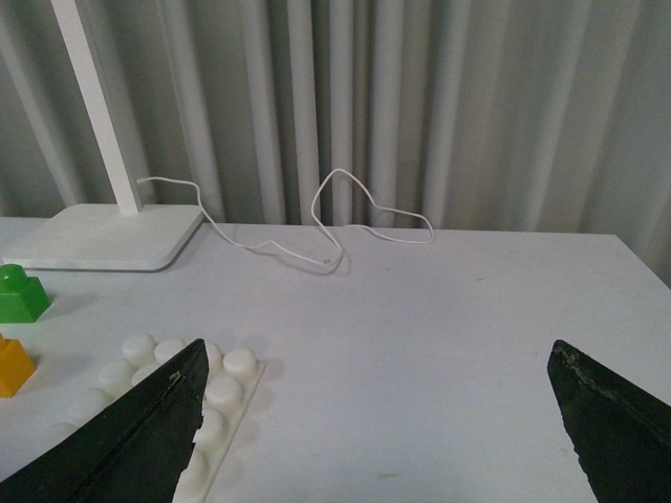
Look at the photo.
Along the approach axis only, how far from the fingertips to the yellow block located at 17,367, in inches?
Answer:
approx. 7.1 in
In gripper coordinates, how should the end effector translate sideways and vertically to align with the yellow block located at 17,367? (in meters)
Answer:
left: 0.279 m, down: 0.187 m
